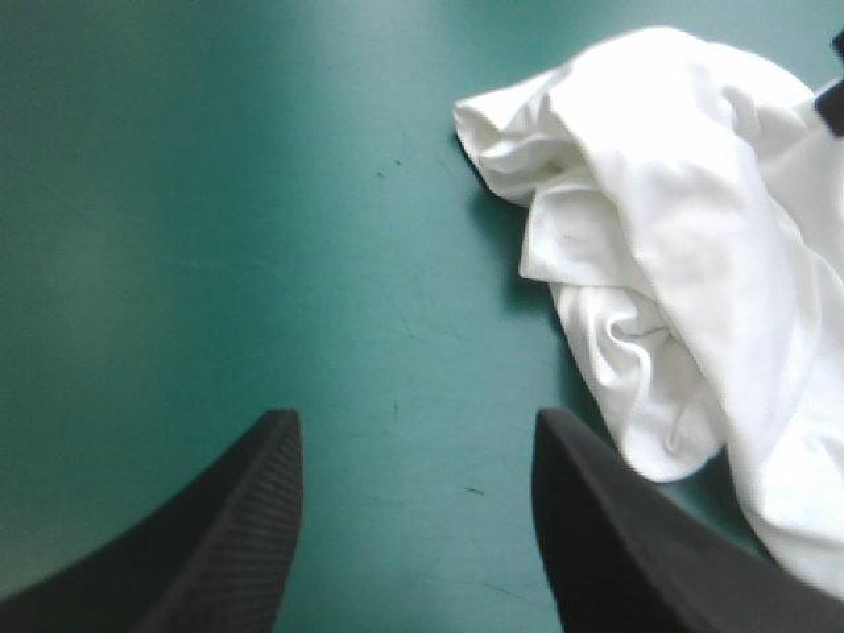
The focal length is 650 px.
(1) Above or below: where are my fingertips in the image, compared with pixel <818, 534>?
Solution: Above
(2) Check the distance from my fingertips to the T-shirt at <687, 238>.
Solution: About 209 mm
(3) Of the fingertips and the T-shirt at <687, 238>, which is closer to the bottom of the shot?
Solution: The fingertips
